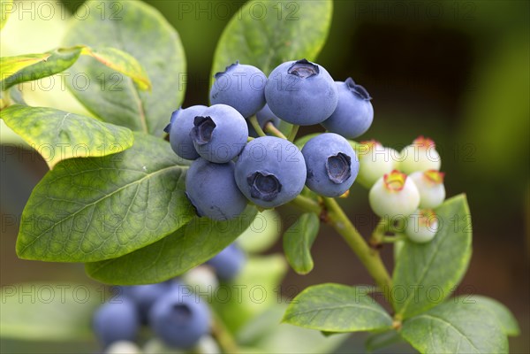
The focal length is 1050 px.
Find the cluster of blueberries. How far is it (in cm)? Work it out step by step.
Location: (262, 153)
Opposite edges: (181, 157), (372, 107)
Size in pixels = √((372 - 181)² + (157 - 107)²) = 197 px
Physical size ≈ 4.3 cm
Depth = focal length · physical size / size in pixels = 1050 · 4.3 / 197 = 22.9 cm
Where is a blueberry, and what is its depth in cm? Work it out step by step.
Location: (301, 93)
Opposite edges: (267, 81), (336, 103)
Size in pixels = √((336 - 267)² + (103 - 81)²) = 72 px
Physical size ≈ 1.6 cm
Depth = focal length · physical size / size in pixels = 1050 · 1.6 / 72 = 23.3 cm
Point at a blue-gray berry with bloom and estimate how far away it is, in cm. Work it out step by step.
Location: (270, 172)
Opposite edges: (264, 207), (276, 137)
Size in pixels = √((276 - 264)² + (207 - 137)²) = 71 px
Physical size ≈ 1.5 cm
Depth = focal length · physical size / size in pixels = 1050 · 1.5 / 71 = 22.2 cm
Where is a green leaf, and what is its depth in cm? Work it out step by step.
Location: (105, 204)
Opposite edges: (17, 240), (186, 167)
Size in pixels = √((186 - 17)² + (240 - 167)²) = 184 px
Physical size ≈ 4.0 cm
Depth = focal length · physical size / size in pixels = 1050 · 4.0 / 184 = 22.8 cm
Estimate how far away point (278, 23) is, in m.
0.271
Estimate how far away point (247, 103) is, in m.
0.233
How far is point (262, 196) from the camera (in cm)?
22.3
